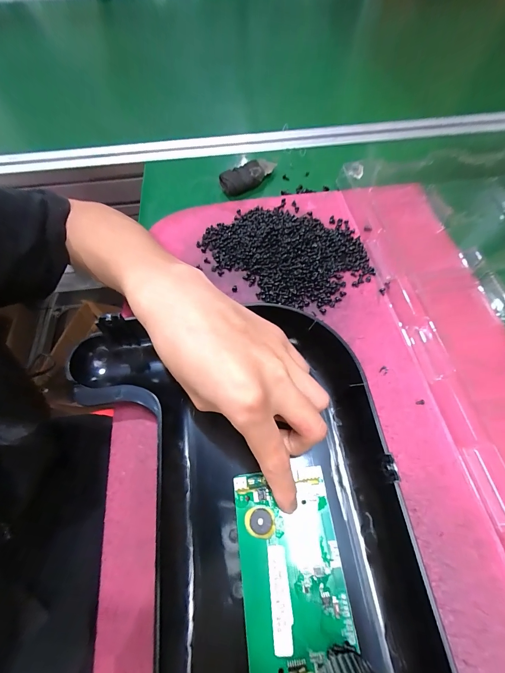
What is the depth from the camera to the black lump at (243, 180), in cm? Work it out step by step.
Opposite edges: (221, 188), (275, 164)
Real size parallel to the image plane ≈ 7.0 cm
Apparent size = √((275 - 221)² + (188 - 164)²) = 59 px
Focal length ≈ 300 px
Distance from the camera = focal length × real size / apparent size = 300 × 7.0 / 59 = 35.6 cm
